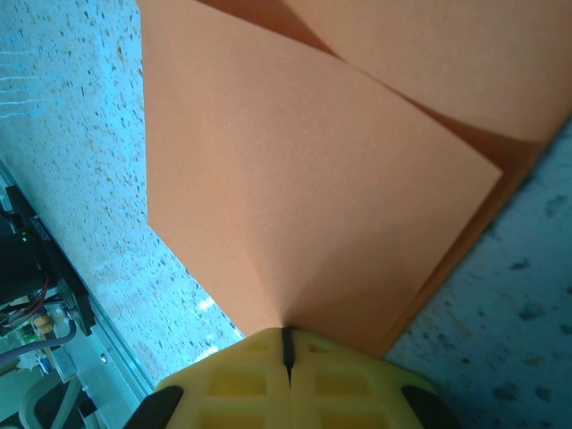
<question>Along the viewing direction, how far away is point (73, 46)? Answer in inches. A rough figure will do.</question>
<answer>Its depth is about 5 inches.</answer>
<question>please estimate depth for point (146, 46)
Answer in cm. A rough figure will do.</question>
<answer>10 centimeters, roughly.</answer>
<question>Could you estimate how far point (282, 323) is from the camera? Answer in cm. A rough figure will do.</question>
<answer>It's roughly 9 centimeters from the lens.</answer>
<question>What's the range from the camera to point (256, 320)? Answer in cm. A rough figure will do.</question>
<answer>10 centimeters from the camera.</answer>
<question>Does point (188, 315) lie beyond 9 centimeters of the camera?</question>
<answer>Yes</answer>
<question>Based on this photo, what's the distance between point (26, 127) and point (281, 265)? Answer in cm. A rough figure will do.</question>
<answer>I get 26 centimeters.</answer>
